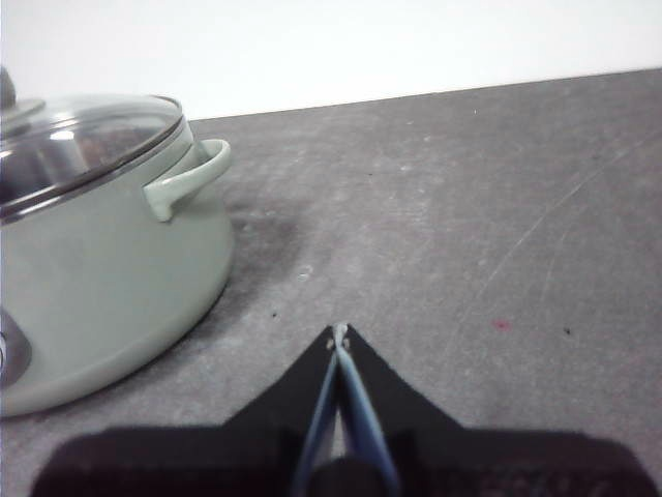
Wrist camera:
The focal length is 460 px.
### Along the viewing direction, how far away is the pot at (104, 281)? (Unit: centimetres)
26.6 cm

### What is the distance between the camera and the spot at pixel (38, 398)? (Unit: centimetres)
27.2 cm

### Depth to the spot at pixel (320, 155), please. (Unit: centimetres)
59.8 cm

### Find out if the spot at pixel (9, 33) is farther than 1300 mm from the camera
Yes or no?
no

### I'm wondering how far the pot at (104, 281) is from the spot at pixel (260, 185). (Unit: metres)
0.305 m

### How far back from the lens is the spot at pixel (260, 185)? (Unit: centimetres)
55.4 cm

